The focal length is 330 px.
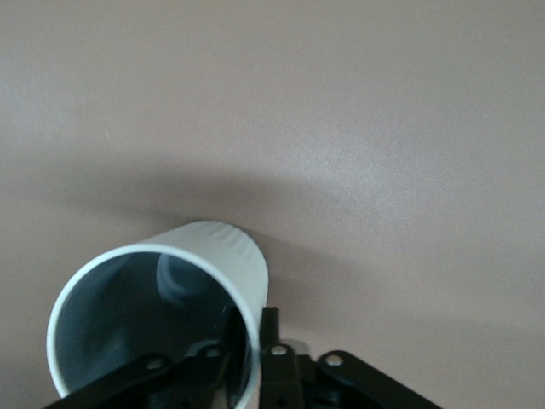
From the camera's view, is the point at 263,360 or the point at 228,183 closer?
the point at 263,360

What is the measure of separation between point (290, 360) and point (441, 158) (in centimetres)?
16.0

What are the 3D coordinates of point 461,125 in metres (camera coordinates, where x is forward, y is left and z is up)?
(0.204, -0.117, 0.050)

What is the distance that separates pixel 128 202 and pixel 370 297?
0.554 ft

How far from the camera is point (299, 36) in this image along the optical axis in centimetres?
20.1

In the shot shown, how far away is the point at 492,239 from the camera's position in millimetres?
210

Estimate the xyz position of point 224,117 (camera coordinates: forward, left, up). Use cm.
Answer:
(20.6, 3.1, 5.6)

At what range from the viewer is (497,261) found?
0.693 feet

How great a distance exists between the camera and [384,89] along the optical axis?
203mm

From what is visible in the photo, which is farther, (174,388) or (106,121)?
(106,121)

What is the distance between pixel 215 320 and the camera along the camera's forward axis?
0.210 m

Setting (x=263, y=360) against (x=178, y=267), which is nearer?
(x=263, y=360)

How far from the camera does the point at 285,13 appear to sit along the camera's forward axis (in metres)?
0.200

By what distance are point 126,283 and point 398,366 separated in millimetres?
181

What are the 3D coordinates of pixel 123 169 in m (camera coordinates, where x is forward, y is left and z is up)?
(0.210, 0.097, 0.023)

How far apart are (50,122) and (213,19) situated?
4.81 inches

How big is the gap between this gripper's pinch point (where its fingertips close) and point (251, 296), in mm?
27

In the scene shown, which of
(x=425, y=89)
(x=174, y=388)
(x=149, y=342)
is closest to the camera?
(x=174, y=388)

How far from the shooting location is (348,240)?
0.212 meters

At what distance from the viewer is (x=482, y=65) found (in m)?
0.201

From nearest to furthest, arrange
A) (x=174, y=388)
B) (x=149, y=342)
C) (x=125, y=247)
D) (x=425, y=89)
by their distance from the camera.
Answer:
(x=174, y=388)
(x=125, y=247)
(x=149, y=342)
(x=425, y=89)

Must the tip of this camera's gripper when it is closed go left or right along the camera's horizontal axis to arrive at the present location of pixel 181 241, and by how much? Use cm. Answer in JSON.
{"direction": "left", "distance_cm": 3.2}

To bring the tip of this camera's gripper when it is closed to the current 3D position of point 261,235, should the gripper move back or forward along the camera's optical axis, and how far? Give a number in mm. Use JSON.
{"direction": "forward", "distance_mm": 49}

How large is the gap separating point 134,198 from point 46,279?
0.271 feet

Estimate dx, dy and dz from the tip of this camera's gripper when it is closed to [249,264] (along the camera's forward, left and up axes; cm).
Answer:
(1.2, 0.2, 2.8)

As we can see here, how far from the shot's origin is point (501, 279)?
21.2 centimetres
